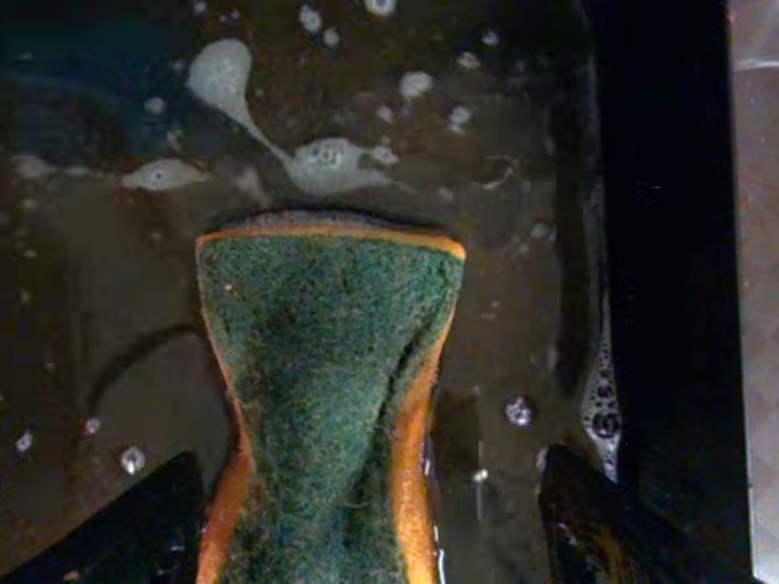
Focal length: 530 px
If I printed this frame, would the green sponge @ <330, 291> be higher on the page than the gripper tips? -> yes
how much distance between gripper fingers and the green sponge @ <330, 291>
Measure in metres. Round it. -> 0.03
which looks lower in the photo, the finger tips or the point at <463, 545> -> the point at <463, 545>
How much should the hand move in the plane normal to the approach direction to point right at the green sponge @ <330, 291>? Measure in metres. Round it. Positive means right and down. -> [-0.01, -0.03]
